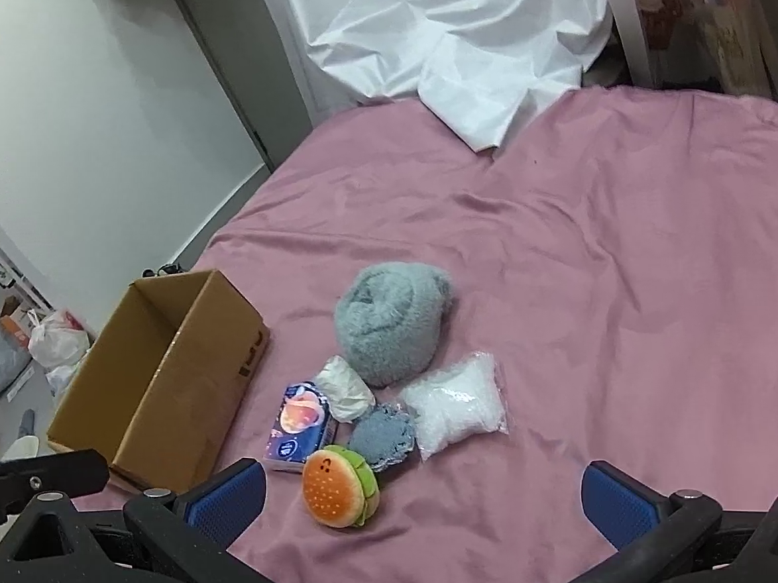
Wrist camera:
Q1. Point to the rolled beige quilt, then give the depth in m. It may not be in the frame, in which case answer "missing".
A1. missing

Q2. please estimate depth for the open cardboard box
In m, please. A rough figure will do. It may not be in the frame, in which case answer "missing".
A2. 0.35 meters.

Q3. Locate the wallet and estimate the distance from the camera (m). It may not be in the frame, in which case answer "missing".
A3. missing

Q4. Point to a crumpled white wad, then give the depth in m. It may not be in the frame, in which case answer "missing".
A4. x=347, y=389, 0.33 meters

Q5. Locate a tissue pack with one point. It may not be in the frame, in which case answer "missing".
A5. x=301, y=418

